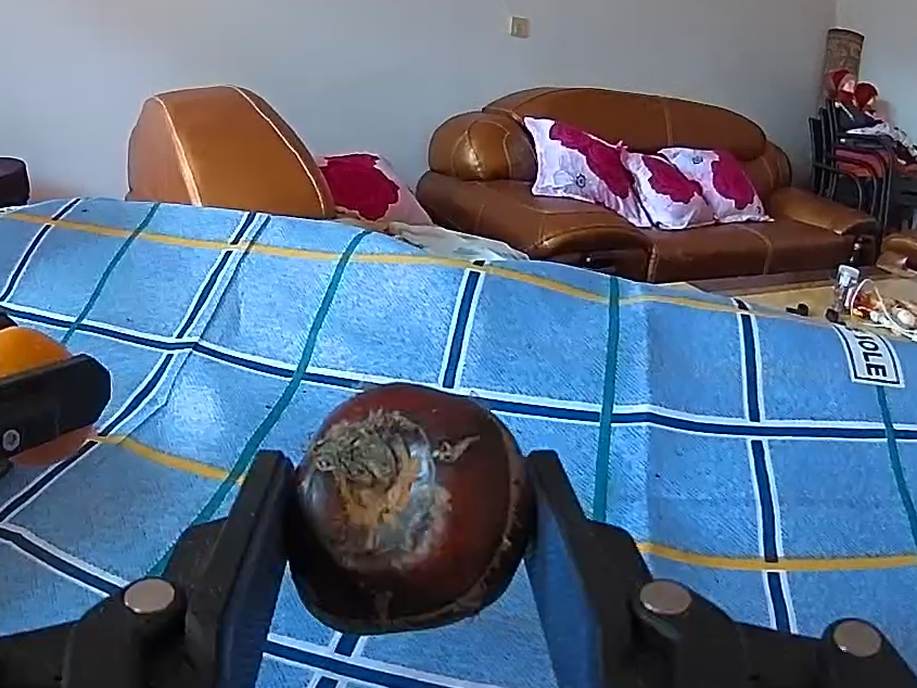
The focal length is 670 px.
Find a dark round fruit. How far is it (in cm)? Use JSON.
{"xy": [414, 497], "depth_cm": 9.9}
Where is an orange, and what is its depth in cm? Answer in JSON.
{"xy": [15, 351], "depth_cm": 15.9}
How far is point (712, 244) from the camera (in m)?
2.292
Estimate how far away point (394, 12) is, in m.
2.523
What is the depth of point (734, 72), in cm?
324.8
